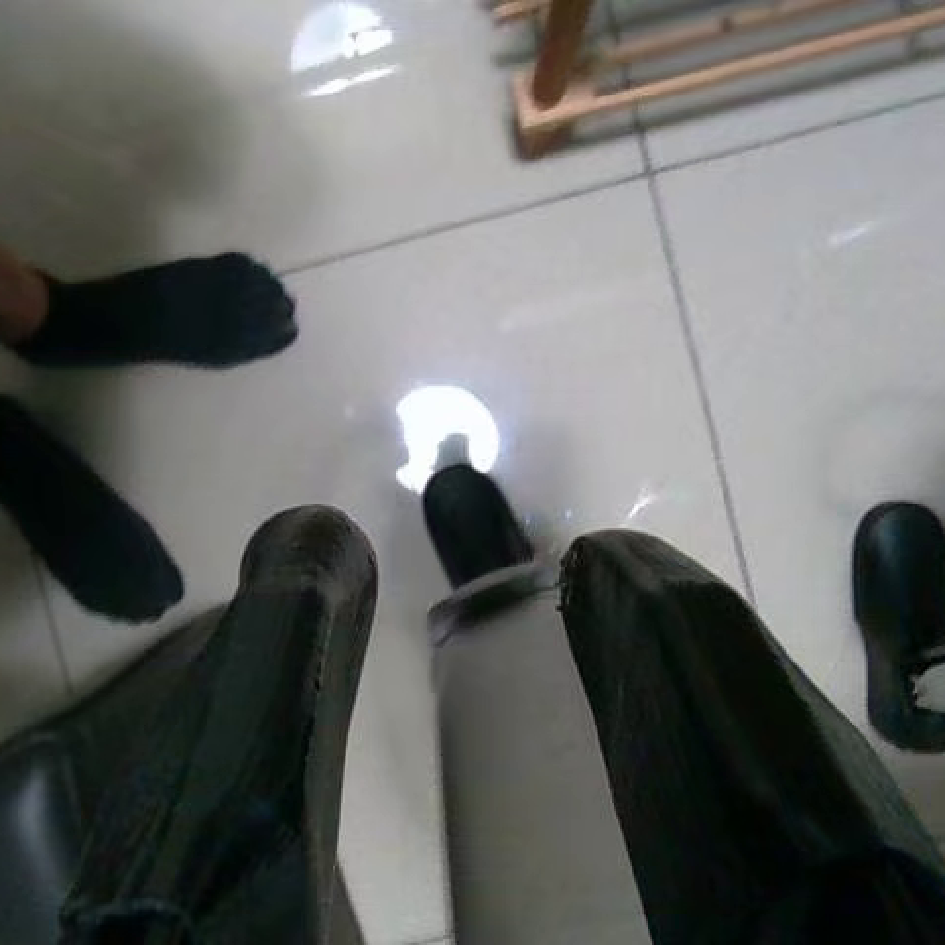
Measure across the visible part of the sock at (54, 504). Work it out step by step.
Actual span: about 7.5 cm
Edges: (23, 533), (92, 471)
Span in the image = sqrt((92 - 23)^2 + (533 - 471)^2) = 93 px
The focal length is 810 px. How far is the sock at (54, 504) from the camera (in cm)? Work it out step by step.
Distance = focal length * actual span / span in the image = 810 * 7.5 / 93 = 65.3 cm
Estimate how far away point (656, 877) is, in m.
0.074
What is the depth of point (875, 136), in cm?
60.9
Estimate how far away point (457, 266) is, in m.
0.645
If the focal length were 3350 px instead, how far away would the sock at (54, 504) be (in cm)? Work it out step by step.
Distance = focal length * actual span / span in the image = 3350 * 7.5 / 93 = 270.2 cm
